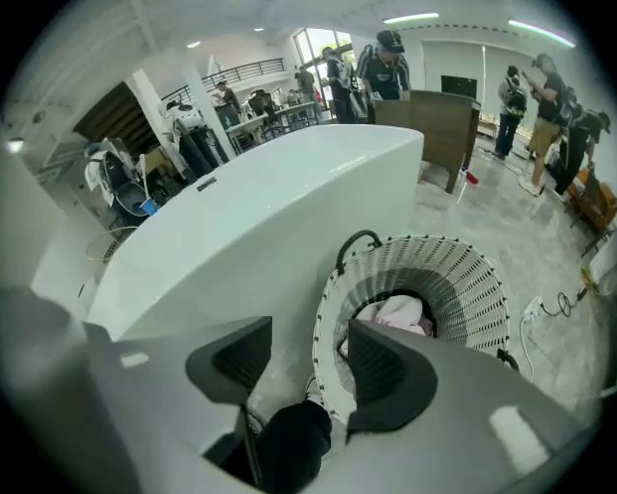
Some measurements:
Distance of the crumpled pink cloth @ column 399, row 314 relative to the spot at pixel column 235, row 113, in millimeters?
~3383 mm
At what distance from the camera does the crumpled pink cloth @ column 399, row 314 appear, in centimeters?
~37.5 cm
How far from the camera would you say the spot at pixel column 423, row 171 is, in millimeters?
~1134 mm
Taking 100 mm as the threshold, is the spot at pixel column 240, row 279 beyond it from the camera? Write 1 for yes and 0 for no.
1
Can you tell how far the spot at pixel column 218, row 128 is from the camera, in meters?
~1.811 m
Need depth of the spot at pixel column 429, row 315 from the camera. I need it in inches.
~16.3 in
